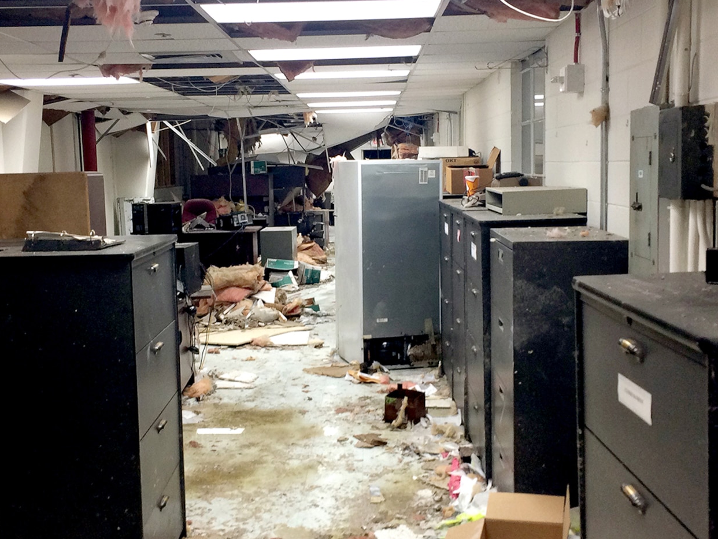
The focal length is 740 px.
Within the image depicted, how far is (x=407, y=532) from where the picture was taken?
9.69ft

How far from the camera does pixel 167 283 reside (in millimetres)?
2764

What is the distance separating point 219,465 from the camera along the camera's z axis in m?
3.75

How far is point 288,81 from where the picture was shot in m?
5.92

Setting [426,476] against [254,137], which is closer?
[426,476]

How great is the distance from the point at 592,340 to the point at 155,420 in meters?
1.55

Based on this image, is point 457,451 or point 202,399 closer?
point 457,451

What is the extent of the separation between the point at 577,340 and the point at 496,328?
1.29 m

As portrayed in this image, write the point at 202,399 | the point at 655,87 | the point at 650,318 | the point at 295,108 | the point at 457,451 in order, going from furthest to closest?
1. the point at 295,108
2. the point at 202,399
3. the point at 457,451
4. the point at 655,87
5. the point at 650,318

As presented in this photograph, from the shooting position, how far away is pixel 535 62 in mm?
4861

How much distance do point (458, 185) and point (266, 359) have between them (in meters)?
1.99

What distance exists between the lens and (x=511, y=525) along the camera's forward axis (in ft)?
8.07

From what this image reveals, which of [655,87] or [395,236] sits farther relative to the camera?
[395,236]

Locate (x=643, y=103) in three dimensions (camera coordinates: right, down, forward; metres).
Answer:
(1.06, -0.62, 2.81)

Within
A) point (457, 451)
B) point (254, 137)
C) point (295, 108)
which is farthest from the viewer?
point (254, 137)

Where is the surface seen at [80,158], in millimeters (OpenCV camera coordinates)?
(-3104, -1238, 8167)

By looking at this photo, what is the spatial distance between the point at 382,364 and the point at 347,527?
94.9 inches

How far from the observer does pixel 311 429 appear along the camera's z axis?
4.23 m

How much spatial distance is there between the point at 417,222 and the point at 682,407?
3905mm

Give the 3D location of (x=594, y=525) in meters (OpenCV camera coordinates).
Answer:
(0.58, 0.63, 1.83)

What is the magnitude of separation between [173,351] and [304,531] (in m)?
0.92

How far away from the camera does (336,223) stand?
5.61 meters

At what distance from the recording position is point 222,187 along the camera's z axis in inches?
444
